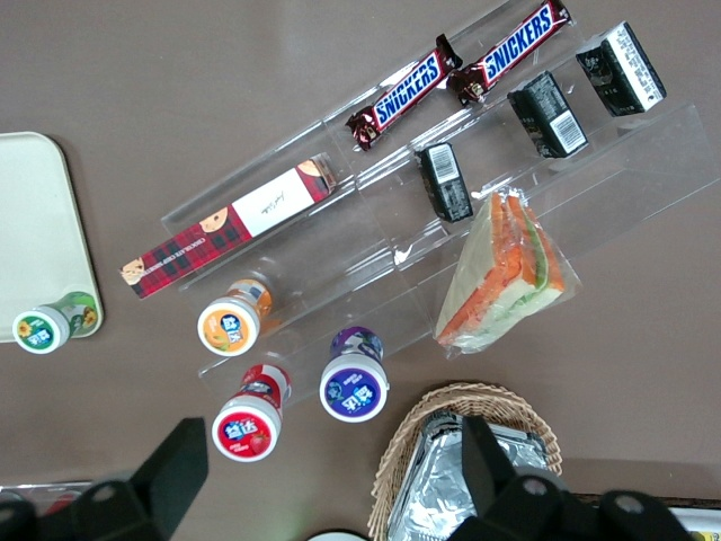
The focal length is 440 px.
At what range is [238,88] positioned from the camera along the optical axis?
0.507 meters

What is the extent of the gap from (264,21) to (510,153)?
0.322 meters

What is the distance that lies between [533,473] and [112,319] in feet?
2.022

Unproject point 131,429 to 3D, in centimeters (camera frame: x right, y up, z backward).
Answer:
(-34.3, -23.2, -63.0)

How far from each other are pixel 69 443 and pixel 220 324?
17.44 inches

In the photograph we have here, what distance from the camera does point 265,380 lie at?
0.401m

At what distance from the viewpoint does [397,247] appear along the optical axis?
54.5cm

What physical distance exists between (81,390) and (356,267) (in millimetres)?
436

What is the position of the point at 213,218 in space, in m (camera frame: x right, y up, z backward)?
(-0.152, 0.053, -0.434)

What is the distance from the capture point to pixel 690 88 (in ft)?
1.616

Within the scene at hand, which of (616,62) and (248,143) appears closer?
(616,62)

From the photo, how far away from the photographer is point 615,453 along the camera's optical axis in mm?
619

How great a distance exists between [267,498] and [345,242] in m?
0.415

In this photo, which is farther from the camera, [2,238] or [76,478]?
[76,478]

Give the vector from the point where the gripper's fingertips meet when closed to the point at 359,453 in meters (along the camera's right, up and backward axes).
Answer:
(0.002, -0.212, -0.475)

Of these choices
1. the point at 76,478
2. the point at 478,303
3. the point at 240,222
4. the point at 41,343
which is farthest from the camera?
the point at 76,478

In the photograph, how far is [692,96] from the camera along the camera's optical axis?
1.623 ft

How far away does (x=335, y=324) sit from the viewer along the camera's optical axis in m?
0.423

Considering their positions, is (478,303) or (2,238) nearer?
(478,303)

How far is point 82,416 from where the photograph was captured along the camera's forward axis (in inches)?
24.66

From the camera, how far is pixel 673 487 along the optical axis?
0.630 meters

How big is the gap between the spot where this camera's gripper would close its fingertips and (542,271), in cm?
20.6

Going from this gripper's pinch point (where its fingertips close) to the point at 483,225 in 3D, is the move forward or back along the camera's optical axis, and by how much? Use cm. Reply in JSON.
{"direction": "forward", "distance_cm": 19.9}

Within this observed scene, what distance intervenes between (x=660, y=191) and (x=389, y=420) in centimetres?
43.2

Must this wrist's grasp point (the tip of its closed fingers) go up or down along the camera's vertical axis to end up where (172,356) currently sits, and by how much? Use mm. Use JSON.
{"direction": "down", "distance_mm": 65}

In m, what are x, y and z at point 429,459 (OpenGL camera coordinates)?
(0.080, -0.233, -0.535)

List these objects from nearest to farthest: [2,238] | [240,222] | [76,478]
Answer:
[240,222], [2,238], [76,478]
